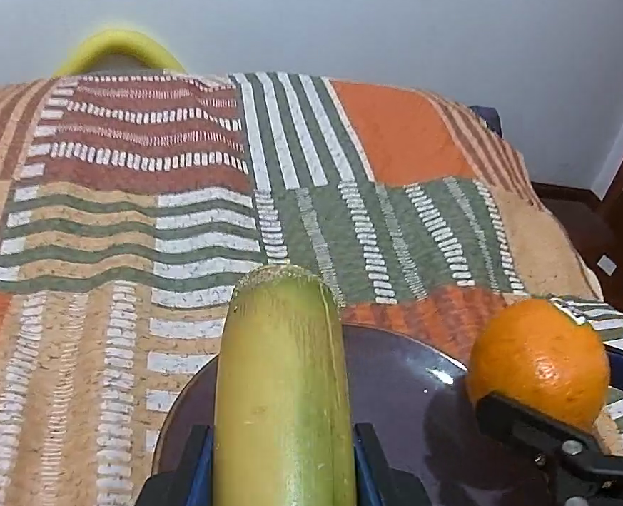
- distance camera the spot at (580,494)
Report lengths in mm.
- About 97 millimeters.
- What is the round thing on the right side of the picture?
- It looks like an orange.
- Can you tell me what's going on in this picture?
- A gripper holds a thick yellow-green stalk-like object over a dark plate, with an orange fruit nearby, all in front of a colourful patterned cloth.
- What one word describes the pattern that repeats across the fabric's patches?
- Stripes
- I'd like to know which is nearer the camera: the thick yellow-green cane-like stalk at (281,479) or the dark purple plate at (399,394).
- The thick yellow-green cane-like stalk.
- In three-dimensional space, how far apart are the dark purple plate at (399,394) and the thick yellow-green cane-like stalk at (281,479) in mm?
- About 146 millimeters.
